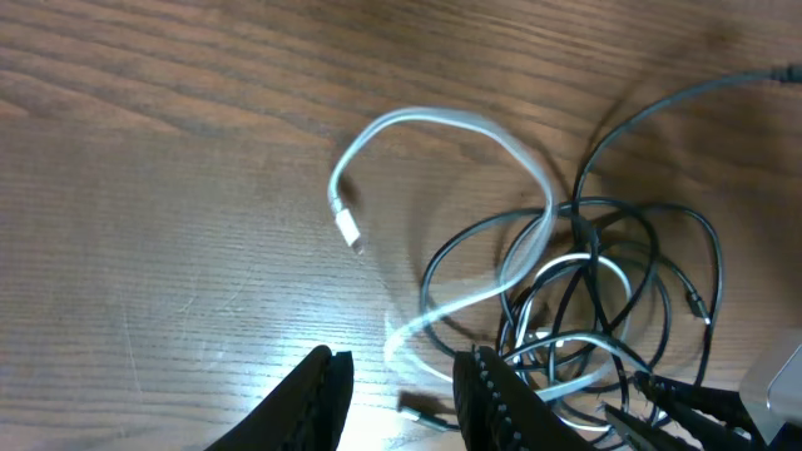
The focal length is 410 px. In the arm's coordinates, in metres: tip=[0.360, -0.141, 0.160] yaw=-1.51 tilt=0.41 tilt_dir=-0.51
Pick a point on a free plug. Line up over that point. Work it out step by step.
Free plug: pixel (347, 228)
Spot straight below the gripper: (341, 249)
Offset right in the picture ~ 0.004 m
Offset up in the picture ~ 0.014 m
Picture right, in the arm's axes = (cos(yaw), sin(yaw)) = (cos(-1.51), sin(-1.51)) = (0.061, -0.998)
Picture up, in the arm's axes = (-sin(yaw), cos(yaw)) = (0.998, 0.061)
Move = offset right * picture right + offset up * picture up = 0.004 * (0.061, -0.998) + 0.014 * (0.998, 0.061) = (0.014, -0.003) m
New position = tip + move = (0.360, -0.141) + (0.014, -0.003) = (0.374, -0.144) m
Length of the move = sqrt(0.014**2 + (-0.003)**2) = 0.014 m
Lined up to begin with (within 0.02 m)? 0.014 < 0.02, so yes
